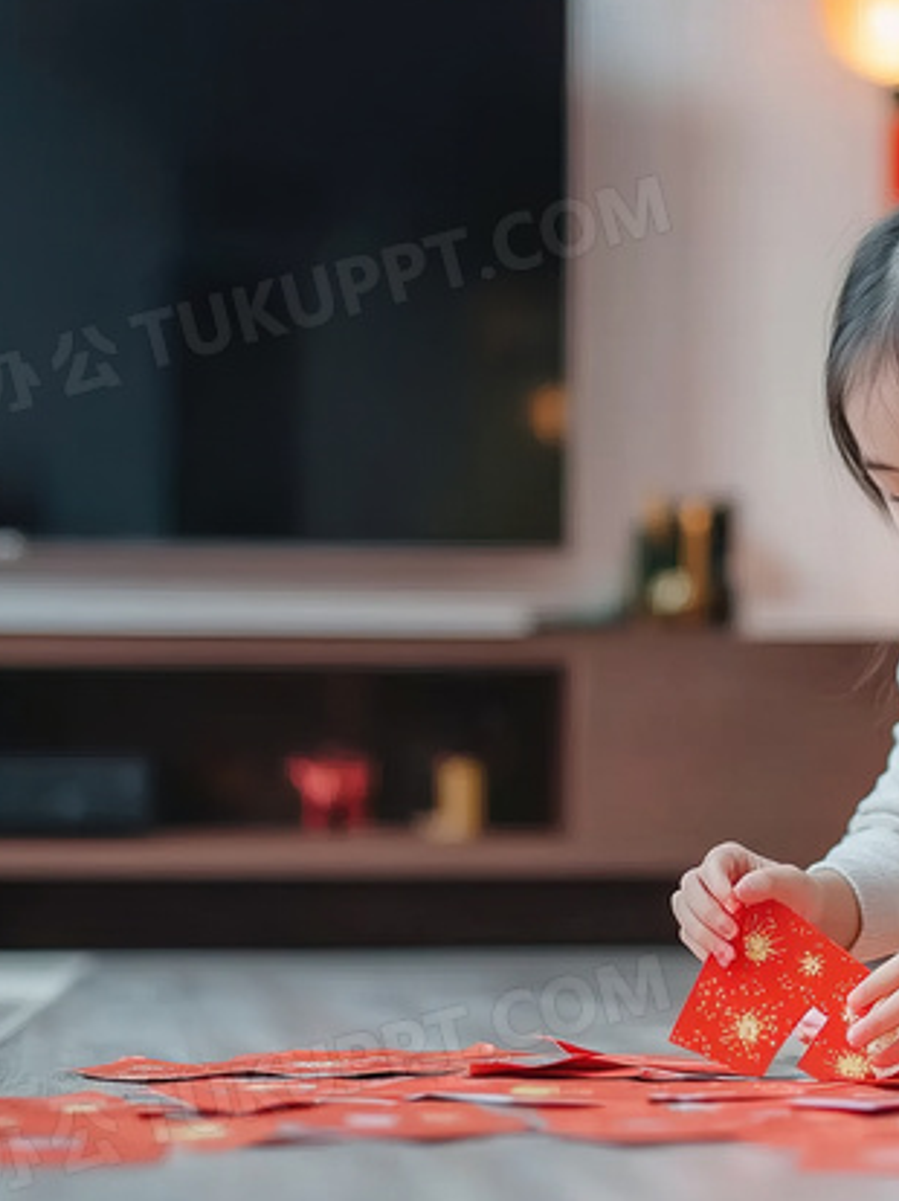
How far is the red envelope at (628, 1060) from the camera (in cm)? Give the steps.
Edges: (553, 1046), (741, 1074)
Physical size ≈ 10.9 cm
Size in the image = √((741 - 553)² + (1074 - 1046)²) = 190 px
Focal length ≈ 2420 px
Distance = focal length · physical size / size in the image = 2420 · 10.9 / 190 = 138.8 cm
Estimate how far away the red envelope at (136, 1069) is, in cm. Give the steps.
Edges: (76, 1069), (212, 1069)
Physical size ≈ 7.8 cm
Size in the image = 212 - 76 = 136 px
Distance = focal length · physical size / size in the image = 2420 · 7.8 / 136 = 138.8 cm
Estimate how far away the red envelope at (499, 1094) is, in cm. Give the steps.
Edges: (378, 1092), (651, 1092)
Physical size ≈ 13.8 cm
Size in the image = 651 - 378 = 273 px
Distance = focal length · physical size / size in the image = 2420 · 13.8 / 273 = 122.3 cm
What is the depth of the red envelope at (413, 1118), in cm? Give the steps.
Edges: (272, 1118), (524, 1123)
Physical size ≈ 11.6 cm
Size in the image = √((524 - 272)² + (1123 - 1118)²) = 252 px
Distance = focal length · physical size / size in the image = 2420 · 11.6 / 252 = 111.4 cm
